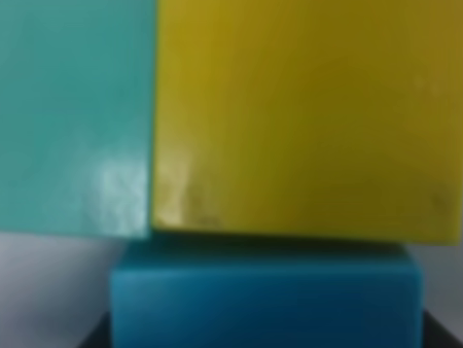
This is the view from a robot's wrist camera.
Operator: Give me the range from the camera to the yellow block at (314, 71). Measure in mm. No need to be exact.
Robot: ~72mm.
Operator: distance camera the blue block at (262, 330)
Measure in mm. No need to be exact.
Robot: ~81mm.
Operator: Work out how far the teal-green block at (27, 71) is from the camera's viewpoint. Measure in mm. No need to be exact.
Robot: ~75mm.
Operator: Measure the straight-line distance from the yellow block at (314, 71) to the blue block at (262, 330). Measure in mm. No need to be exact.
Robot: ~34mm.
Operator: Find the real distance, not the image one, between the teal-green block at (27, 71) and the surface at (371, 275). Measure in mm. No need to be exact.
Robot: ~49mm.
Operator: Tell me if the surface at (50, 97) is nearer to the camera than 50mm. Return a boolean.
Robot: False
